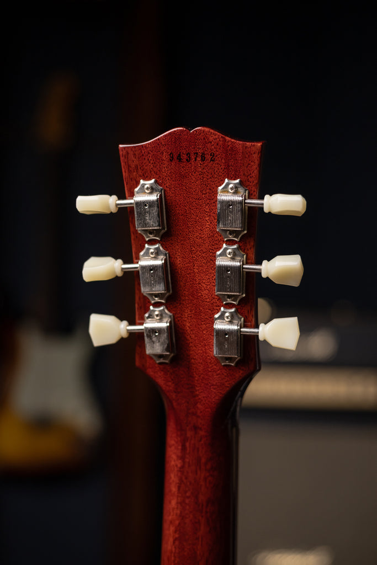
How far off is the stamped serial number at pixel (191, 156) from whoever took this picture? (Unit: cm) 52.3
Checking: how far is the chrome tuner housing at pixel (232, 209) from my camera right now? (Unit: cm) 51.0
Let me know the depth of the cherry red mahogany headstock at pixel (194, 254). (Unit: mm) 534
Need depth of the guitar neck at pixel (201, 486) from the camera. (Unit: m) 0.542
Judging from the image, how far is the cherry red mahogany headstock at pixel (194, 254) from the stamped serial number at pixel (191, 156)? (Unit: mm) 60
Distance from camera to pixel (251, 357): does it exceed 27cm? yep
